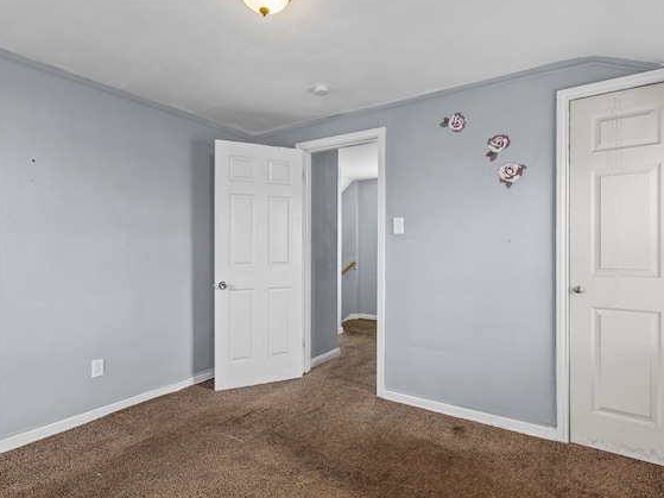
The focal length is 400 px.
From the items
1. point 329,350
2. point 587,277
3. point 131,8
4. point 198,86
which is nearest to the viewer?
point 131,8

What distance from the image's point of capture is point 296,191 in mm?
3629

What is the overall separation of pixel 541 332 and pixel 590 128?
124 centimetres

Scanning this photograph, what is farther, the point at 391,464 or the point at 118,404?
the point at 118,404

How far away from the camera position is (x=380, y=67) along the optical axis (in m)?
2.51

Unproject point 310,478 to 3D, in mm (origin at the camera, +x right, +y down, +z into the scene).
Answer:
(-109, 1168, 2054)

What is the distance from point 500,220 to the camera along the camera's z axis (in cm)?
265

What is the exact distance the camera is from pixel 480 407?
2.72 meters

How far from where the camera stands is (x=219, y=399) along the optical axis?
3080 mm

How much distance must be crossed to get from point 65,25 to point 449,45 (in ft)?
6.61

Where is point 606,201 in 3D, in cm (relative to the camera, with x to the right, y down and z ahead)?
(156, -27, 230)

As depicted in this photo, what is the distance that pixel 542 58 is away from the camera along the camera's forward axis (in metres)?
2.35

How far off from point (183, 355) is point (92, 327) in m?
0.83

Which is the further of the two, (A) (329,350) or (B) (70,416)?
(A) (329,350)

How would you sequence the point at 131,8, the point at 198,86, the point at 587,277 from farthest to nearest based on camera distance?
the point at 198,86, the point at 587,277, the point at 131,8

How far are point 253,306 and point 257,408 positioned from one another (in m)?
0.86

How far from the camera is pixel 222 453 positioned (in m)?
2.29

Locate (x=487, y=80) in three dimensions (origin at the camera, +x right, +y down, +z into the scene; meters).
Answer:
(1.02, -1.11, 2.65)

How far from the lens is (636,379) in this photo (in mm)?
2223

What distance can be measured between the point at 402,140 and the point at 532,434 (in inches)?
85.3

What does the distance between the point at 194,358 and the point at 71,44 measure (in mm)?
2412

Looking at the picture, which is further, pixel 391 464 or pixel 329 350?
pixel 329 350

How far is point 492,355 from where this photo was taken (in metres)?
2.67
